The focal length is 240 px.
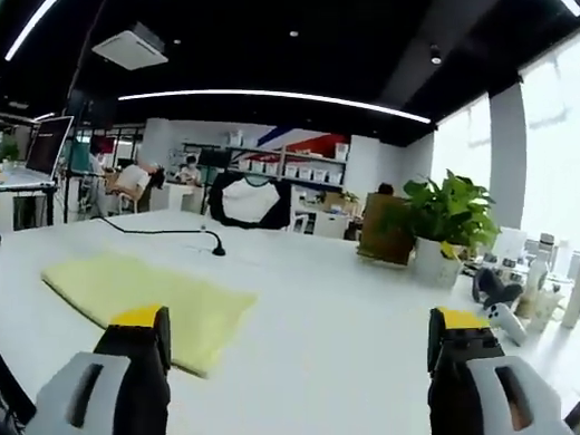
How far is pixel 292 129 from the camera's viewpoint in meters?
5.465

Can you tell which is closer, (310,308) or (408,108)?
(310,308)

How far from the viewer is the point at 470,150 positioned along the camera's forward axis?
252.2cm

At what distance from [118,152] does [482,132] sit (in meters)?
8.472

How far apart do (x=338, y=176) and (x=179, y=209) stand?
11.290 feet

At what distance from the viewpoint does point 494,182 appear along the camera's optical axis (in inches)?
75.09

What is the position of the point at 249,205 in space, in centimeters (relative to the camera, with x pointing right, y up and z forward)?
(-22.5, 6.4, 128.6)

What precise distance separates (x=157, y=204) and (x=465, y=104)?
4.961 m

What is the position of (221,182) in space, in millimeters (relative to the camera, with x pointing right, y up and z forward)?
(-401, 201, 1320)

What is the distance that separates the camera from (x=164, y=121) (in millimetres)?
5627

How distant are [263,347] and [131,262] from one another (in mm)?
350

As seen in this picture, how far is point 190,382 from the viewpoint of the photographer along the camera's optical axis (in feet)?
0.606

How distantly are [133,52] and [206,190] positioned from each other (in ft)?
8.953

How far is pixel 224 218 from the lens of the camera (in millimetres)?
1215

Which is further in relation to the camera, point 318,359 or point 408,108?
point 408,108

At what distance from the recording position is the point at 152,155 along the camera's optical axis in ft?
18.607

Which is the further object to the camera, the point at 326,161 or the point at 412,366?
the point at 326,161

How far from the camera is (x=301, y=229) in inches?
115.09

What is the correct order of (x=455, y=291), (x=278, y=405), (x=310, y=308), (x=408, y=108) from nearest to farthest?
(x=278, y=405)
(x=310, y=308)
(x=455, y=291)
(x=408, y=108)

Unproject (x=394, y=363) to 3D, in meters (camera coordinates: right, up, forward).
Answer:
(0.141, -0.206, 0.258)

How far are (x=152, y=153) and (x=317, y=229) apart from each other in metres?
5.377

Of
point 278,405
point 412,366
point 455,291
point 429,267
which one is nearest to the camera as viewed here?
point 278,405

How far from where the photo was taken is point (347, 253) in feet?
2.954
